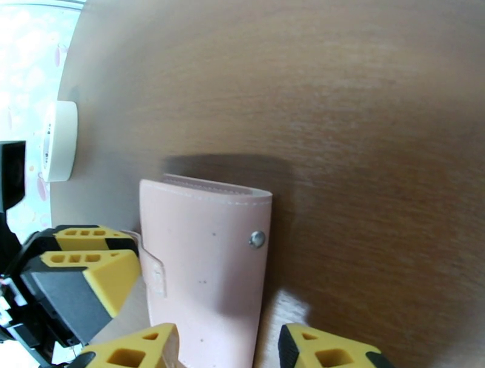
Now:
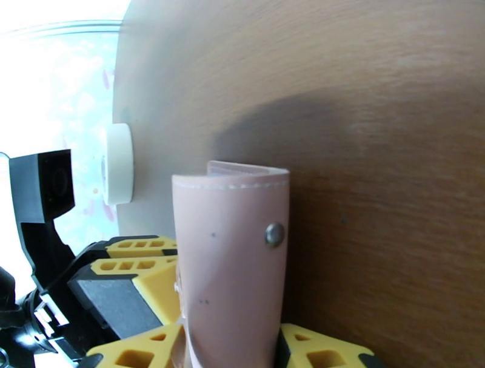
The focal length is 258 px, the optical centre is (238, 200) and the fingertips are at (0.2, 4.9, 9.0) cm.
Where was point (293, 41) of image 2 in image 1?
[257, 52]
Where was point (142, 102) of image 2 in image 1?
[95, 83]
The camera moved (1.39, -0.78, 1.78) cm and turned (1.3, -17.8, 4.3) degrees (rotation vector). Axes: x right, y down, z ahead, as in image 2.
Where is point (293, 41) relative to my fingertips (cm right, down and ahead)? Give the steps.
Same point in image 1: (257, 52)
Lens distortion: too large to triangulate
Depth by eye ≈ 7.8 cm
Right of the camera ≈ 2.0 cm
Down from the camera ≈ -5.8 cm
From the fingertips = (right, down, depth) - fingertips = (2.0, -5.8, 7.8) - (0.2, 4.9, 9.0) = (1.8, -10.7, -1.2) cm
Between the fingers? no
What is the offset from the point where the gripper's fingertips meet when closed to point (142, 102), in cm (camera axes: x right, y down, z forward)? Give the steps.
Same point in image 1: (95, 83)
Lens distortion: too large to triangulate
Depth by eye ≈ 24.8 cm
Right of the camera ≈ -10.3 cm
Down from the camera ≈ -10.6 cm
From the fingertips = (right, down, depth) - fingertips = (-10.3, -10.6, 24.8) - (0.2, 4.9, 9.0) = (-10.5, -15.5, 15.8) cm
Between the fingers? no
